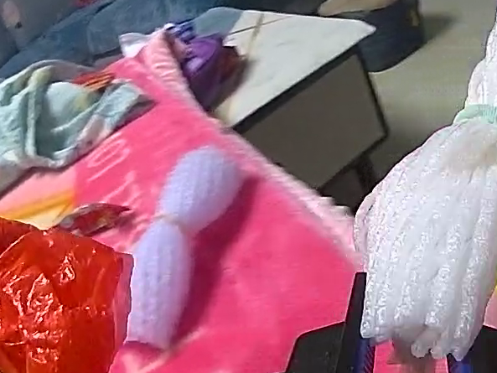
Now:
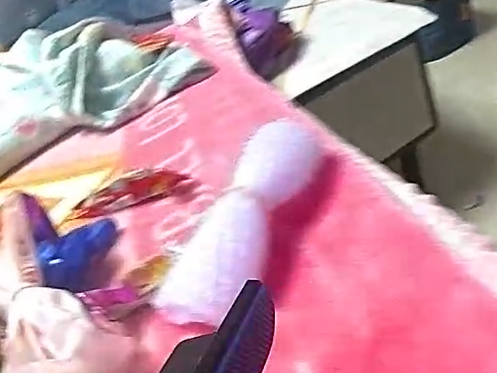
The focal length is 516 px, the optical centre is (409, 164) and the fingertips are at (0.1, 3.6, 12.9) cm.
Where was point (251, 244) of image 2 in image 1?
[175, 267]
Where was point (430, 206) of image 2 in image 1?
[340, 217]
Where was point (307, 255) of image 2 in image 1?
[229, 273]
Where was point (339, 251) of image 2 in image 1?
[256, 266]
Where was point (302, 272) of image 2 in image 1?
[225, 289]
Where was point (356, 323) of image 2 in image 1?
[269, 333]
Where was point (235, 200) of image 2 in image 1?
[160, 228]
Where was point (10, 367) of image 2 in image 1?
out of view
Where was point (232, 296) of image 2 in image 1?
[159, 315]
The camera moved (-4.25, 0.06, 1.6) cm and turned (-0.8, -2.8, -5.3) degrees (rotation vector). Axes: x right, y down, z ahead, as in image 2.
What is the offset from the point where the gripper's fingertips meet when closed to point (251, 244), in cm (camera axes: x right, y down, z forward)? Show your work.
In image 1: (175, 267)
Lens distortion: too large to triangulate
Depth ≈ 26.3 cm
Right of the camera ≈ -8.4 cm
Down from the camera ≈ 4.2 cm
Offset = (right, down, depth) - fingertips = (-8.4, 4.2, 26.3) - (0.1, 3.6, 12.9) = (-8.5, 0.6, 13.4) cm
Is that point where the fingertips would close? no
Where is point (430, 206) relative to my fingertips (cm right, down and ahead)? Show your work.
In image 1: (340, 217)
Lens distortion: small
With the camera's turn undone = (340, 217) rotated by (0.8, 2.8, 5.3) degrees = (361, 204)
Disparity in x = 361 - 430 = -69 px
Pixels from centre = 361 - 409 = -48 px
Depth = (focal length × move right - pixels from centre × move ahead) / disparity = (516 × (-4.25) - (-48) × 1.6) / (-69) = (-2193 - (-76.8)) / (-69) = -2116.2 / (-69) = 30.7 cm
Right of the camera = (x - centre x) × depth / focal length = (430 - 409) × 30.7 / 516 = 1.2 cm
Down from the camera = (y - centre y) × depth / focal length = (206 - 164) × 30.7 / 516 = 2.5 cm
Offset = (right, down, depth) - fingertips = (1.2, 2.5, 30.7) - (0.1, 3.6, 12.9) = (1.1, -1.1, 17.8) cm
Is that point where the fingertips would close? no
